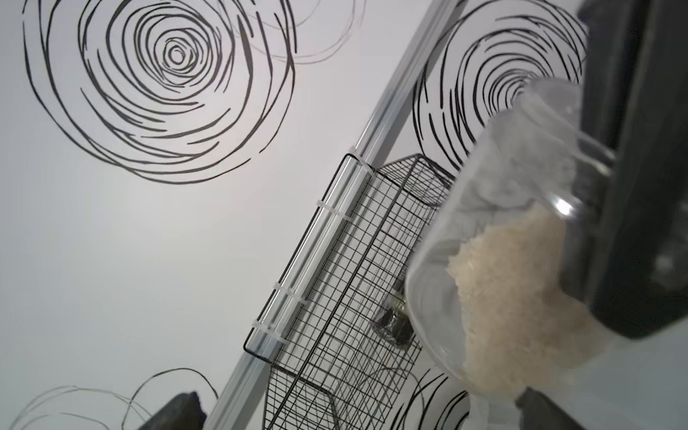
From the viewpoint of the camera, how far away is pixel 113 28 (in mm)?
416

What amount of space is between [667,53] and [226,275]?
0.46m

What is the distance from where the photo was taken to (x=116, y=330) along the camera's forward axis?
1.425ft

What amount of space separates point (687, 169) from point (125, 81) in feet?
1.66

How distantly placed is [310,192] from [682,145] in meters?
0.41

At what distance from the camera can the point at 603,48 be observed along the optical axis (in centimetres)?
8.8

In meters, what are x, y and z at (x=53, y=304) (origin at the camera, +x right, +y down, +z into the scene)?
(-0.340, 0.098, 0.421)

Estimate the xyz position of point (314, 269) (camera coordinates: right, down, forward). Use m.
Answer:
(-0.036, 0.064, 0.437)

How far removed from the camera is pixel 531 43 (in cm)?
50.1

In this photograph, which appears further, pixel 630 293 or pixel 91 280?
pixel 91 280

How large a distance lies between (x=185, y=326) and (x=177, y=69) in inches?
11.85

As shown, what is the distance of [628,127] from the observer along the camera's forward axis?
74 millimetres

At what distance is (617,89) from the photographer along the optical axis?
85mm

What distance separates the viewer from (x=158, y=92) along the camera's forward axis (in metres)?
0.43

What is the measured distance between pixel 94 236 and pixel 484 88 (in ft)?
1.80

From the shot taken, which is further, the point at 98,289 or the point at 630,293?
the point at 98,289

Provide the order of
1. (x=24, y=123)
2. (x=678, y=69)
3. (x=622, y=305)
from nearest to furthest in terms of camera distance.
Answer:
1. (x=678, y=69)
2. (x=622, y=305)
3. (x=24, y=123)

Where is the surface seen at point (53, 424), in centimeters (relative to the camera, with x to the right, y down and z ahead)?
(-34.2, 23.1, 42.6)

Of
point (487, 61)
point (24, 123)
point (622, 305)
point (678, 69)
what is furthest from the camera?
point (487, 61)

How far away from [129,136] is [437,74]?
1.350 feet

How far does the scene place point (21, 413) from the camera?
16.54 inches

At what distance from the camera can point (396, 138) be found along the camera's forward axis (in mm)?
481

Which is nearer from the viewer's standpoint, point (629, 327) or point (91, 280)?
point (629, 327)
